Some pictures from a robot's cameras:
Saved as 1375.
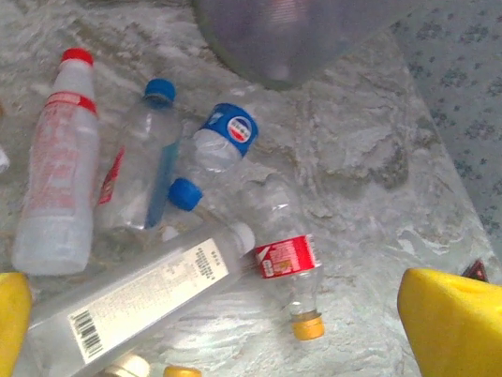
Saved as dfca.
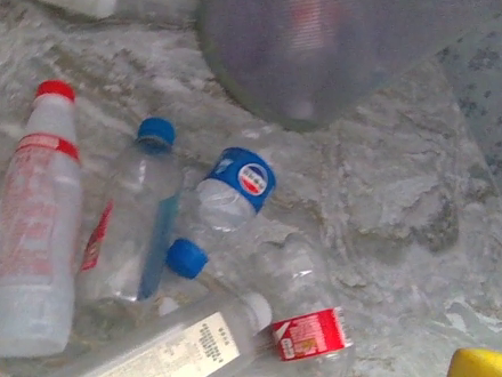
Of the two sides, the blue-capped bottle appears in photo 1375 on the left.
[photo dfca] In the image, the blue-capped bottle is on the left.
